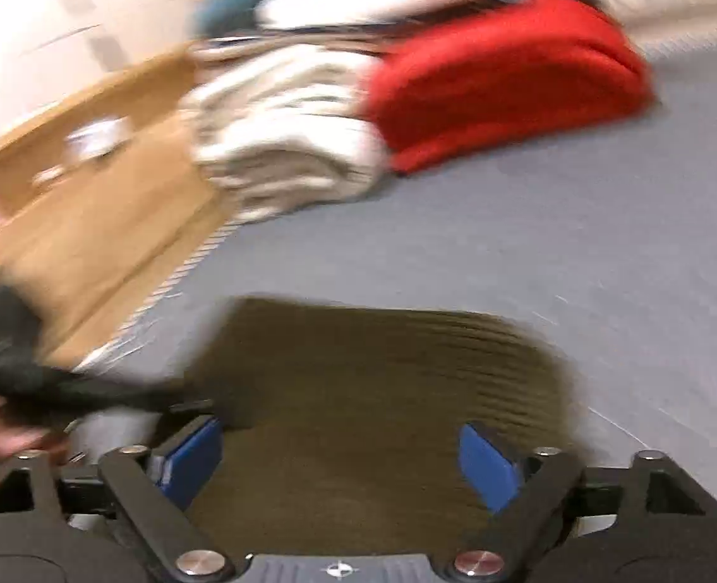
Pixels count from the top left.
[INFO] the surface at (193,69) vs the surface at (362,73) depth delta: 12 in
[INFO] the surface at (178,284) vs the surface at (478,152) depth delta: 11 in
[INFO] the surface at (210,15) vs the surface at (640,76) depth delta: 22 in
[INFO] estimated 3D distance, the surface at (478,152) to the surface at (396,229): 12 in
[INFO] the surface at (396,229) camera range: 33 in
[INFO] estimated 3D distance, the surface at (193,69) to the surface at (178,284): 27 in
